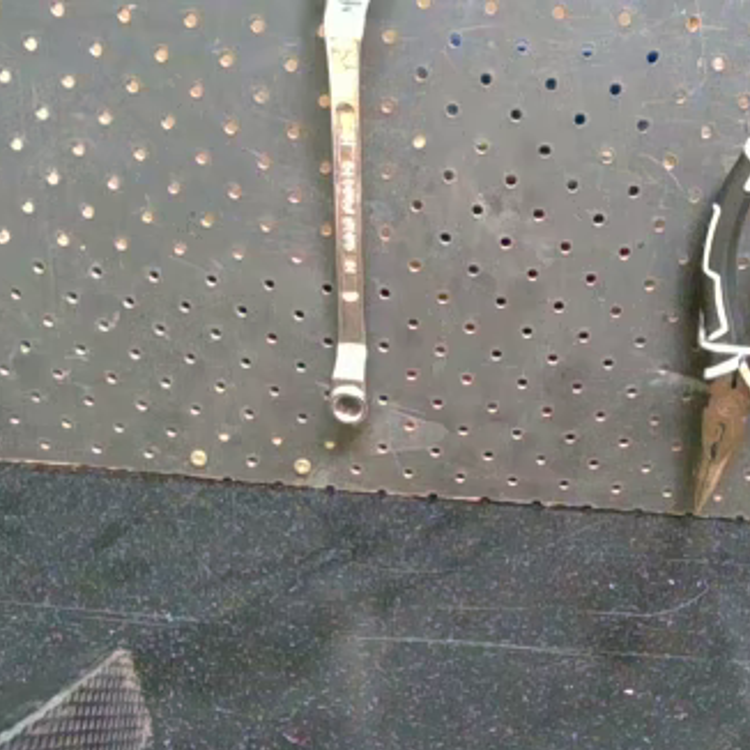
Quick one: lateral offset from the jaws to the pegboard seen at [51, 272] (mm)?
211 mm to the left.
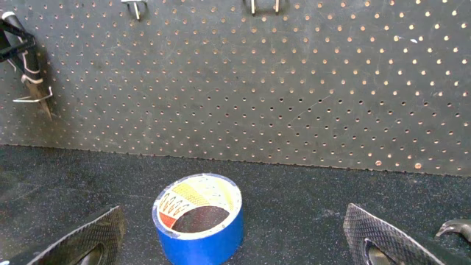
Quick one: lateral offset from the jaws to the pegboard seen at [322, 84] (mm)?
110 mm to the right.
